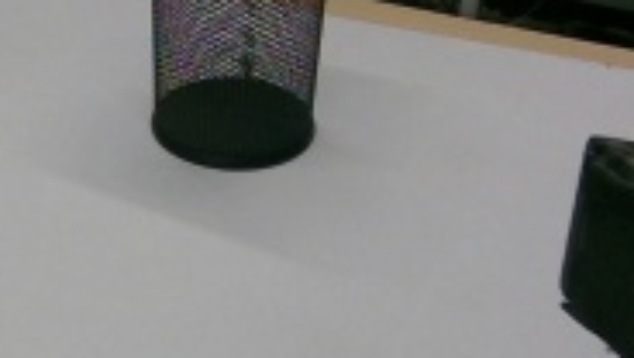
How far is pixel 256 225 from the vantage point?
0.321 metres

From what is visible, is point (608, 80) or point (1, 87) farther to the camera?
point (608, 80)

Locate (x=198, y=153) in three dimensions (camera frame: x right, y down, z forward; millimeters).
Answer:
(-56, -12, 352)

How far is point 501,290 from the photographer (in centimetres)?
30.6

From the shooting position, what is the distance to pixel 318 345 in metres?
0.270

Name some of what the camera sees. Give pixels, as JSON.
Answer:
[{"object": "mesh cup", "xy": [242, 39]}]

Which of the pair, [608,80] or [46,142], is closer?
[46,142]

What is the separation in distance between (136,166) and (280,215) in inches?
2.88

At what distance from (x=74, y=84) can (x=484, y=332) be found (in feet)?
0.819

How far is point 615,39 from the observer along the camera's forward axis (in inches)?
83.34

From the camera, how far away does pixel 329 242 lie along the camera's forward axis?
318 millimetres

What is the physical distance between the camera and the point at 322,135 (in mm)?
387

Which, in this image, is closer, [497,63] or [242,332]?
[242,332]

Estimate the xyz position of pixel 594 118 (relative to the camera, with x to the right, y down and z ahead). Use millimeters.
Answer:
(141, -33, 428)

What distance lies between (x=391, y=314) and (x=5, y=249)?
0.151 metres

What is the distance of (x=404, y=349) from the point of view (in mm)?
275

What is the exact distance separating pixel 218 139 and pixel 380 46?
17.4 cm

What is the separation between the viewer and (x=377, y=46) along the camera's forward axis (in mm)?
484
